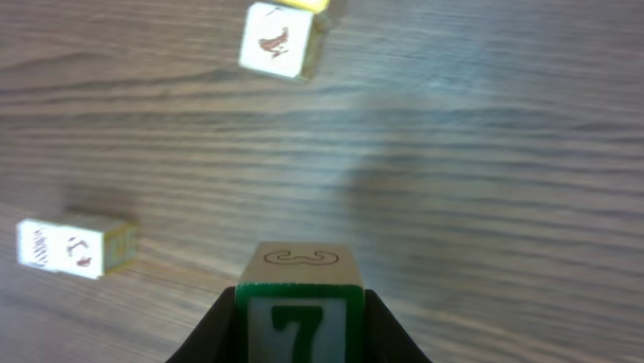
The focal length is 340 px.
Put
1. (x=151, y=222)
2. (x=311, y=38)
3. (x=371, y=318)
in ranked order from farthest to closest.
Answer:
(x=151, y=222)
(x=311, y=38)
(x=371, y=318)

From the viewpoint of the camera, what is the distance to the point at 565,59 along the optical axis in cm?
16.9

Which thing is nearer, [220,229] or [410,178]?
[410,178]

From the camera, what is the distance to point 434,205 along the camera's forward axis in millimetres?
192

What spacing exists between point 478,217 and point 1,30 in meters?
0.33

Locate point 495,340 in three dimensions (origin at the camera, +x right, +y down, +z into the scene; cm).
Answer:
(9.9, 9.0, 19.6)

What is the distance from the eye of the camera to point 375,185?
0.643ft

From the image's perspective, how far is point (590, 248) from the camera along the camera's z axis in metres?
0.18

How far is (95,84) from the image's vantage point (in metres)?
0.22

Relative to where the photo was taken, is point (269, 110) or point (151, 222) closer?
point (269, 110)

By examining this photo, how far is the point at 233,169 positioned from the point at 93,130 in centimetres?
10.5

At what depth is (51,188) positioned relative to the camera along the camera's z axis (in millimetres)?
240

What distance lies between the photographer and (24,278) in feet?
0.85

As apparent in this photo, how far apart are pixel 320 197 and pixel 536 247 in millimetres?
119

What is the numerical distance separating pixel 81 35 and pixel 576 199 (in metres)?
0.31

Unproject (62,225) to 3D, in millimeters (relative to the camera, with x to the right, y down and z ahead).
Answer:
(-163, 28, 208)

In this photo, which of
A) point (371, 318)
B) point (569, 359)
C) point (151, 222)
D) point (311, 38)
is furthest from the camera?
point (151, 222)

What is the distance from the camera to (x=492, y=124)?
18.0 centimetres

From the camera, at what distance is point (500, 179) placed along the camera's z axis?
0.601 feet

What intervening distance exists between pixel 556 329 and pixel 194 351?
20.5 centimetres

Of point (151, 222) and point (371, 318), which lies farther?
point (151, 222)

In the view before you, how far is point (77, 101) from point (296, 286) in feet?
0.76

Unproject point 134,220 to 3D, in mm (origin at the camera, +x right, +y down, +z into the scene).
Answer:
(-129, 27, 231)
